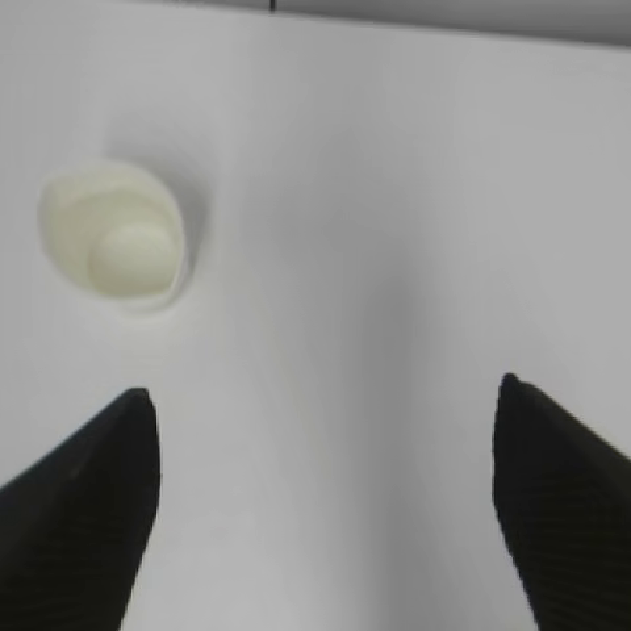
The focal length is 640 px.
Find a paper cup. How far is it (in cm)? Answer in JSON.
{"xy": [111, 220], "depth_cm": 39.5}
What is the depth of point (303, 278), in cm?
40.1
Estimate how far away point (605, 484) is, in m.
0.085
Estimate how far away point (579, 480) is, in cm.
8.8
